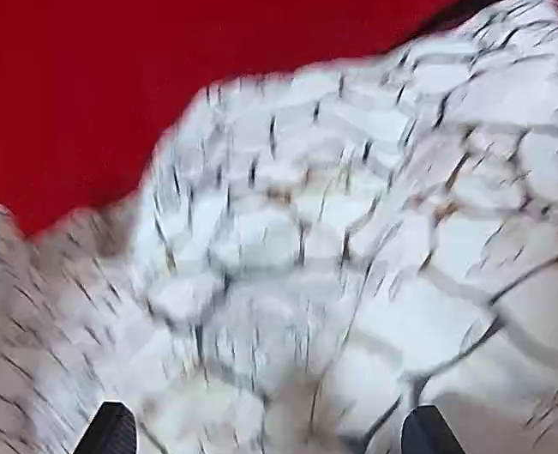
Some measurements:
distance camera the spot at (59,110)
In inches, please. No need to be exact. 21 inches
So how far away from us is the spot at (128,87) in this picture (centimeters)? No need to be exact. 48 centimeters
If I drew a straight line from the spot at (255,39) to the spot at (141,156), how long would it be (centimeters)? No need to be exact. 17 centimeters
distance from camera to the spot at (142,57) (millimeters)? 456 millimeters
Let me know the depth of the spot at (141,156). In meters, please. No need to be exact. 0.50 meters
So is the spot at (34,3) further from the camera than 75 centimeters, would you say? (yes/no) no
